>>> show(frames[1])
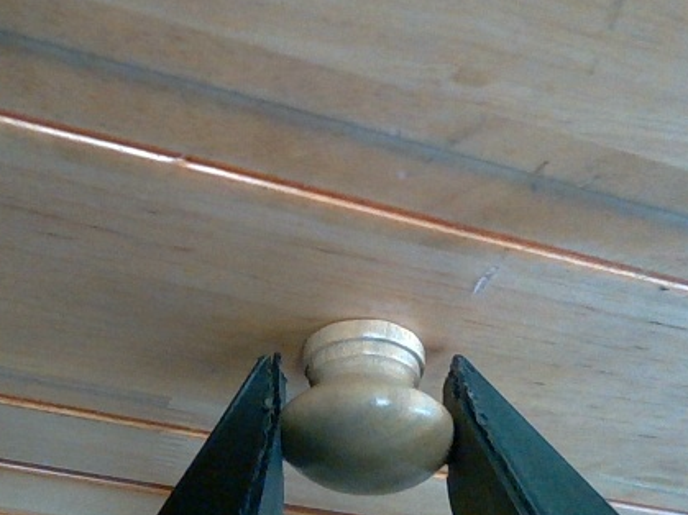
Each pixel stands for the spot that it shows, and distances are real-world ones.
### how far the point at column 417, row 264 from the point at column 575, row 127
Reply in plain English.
From the point at column 417, row 264 to the point at column 575, row 127 it is 2.7 cm.

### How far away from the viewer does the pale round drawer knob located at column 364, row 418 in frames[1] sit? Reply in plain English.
The distance between the lens and the pale round drawer knob located at column 364, row 418 in frames[1] is 8.6 cm.

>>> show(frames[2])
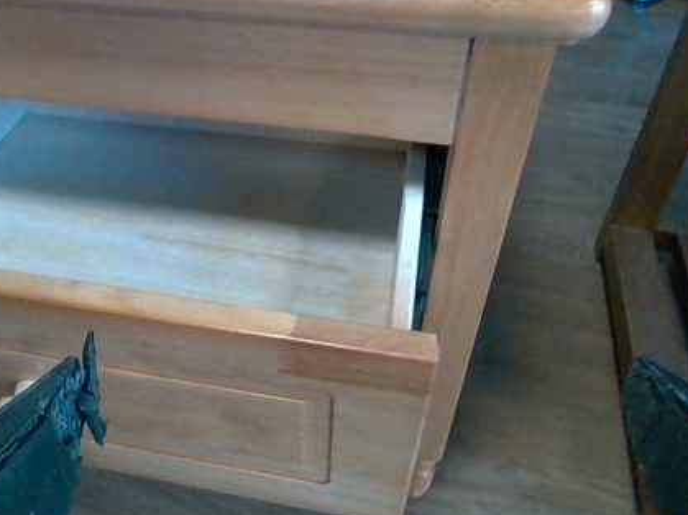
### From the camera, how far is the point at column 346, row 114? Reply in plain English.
The camera depth at the point at column 346, row 114 is 33.3 cm.

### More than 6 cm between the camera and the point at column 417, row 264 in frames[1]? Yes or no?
yes

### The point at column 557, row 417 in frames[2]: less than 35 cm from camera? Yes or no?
no

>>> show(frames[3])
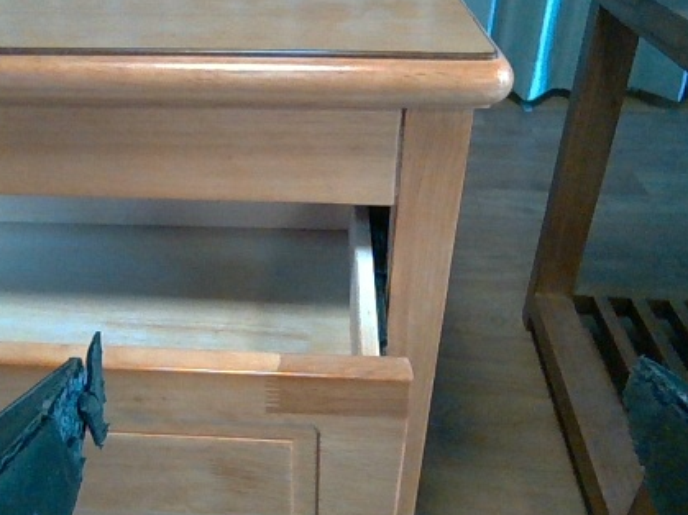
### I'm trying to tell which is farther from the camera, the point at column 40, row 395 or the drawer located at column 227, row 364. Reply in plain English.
Ranking the point at column 40, row 395 and the drawer located at column 227, row 364 by depth, the farther comes out as the drawer located at column 227, row 364.

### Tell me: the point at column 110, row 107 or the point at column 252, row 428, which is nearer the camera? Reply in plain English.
Comparing how far the point at column 110, row 107 and the point at column 252, row 428 are from the camera, the nearer is the point at column 252, row 428.

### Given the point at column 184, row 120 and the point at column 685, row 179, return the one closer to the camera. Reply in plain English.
Of the point at column 184, row 120 and the point at column 685, row 179, the shallower in depth is the point at column 184, row 120.

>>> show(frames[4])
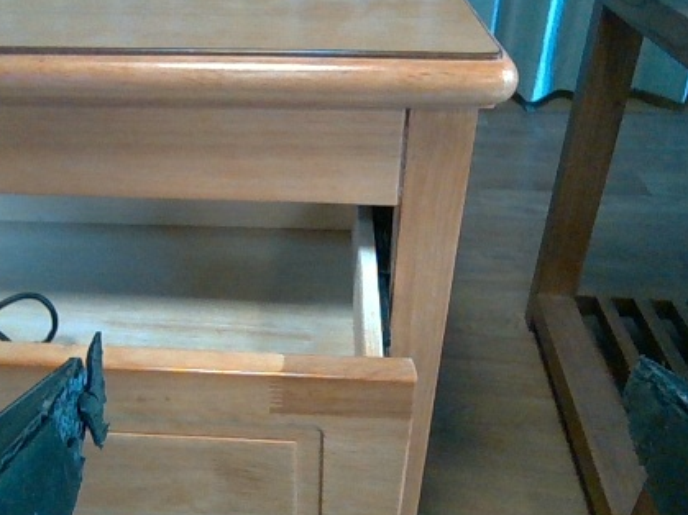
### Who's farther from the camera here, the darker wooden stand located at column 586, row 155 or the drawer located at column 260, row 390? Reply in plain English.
Of the pair the darker wooden stand located at column 586, row 155 and the drawer located at column 260, row 390, the one farther out is the darker wooden stand.

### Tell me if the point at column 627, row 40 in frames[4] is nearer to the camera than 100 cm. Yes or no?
yes

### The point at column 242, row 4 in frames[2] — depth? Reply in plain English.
The range from the camera to the point at column 242, row 4 in frames[2] is 28.6 cm.

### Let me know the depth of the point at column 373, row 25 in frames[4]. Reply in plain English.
From the lens, the point at column 373, row 25 in frames[4] is about 37.5 cm away.

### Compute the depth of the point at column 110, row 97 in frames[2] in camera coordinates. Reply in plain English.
Relative to the camera, the point at column 110, row 97 in frames[2] sits at a depth of 34.6 cm.

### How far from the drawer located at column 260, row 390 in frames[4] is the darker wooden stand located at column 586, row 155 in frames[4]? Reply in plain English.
distance from the darker wooden stand located at column 586, row 155 in frames[4] to the drawer located at column 260, row 390 in frames[4] is roughly 60.9 cm

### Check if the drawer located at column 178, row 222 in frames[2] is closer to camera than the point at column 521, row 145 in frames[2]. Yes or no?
no

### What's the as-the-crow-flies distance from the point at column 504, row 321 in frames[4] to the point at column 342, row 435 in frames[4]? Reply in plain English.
Between the point at column 504, row 321 in frames[4] and the point at column 342, row 435 in frames[4], the distance is 67.6 cm.

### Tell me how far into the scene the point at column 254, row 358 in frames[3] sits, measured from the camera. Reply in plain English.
The camera sees the point at column 254, row 358 in frames[3] at a depth of 27.8 cm.

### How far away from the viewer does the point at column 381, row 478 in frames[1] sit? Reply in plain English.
The estimated depth of the point at column 381, row 478 in frames[1] from the camera is 9.0 cm.

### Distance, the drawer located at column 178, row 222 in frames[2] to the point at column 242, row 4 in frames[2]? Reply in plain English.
From the drawer located at column 178, row 222 in frames[2] to the point at column 242, row 4 in frames[2] it is 20.3 cm.

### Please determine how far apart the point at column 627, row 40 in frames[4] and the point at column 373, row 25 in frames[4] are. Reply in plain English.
The 3D distance between the point at column 627, row 40 in frames[4] and the point at column 373, row 25 in frames[4] comes to 43.0 cm.

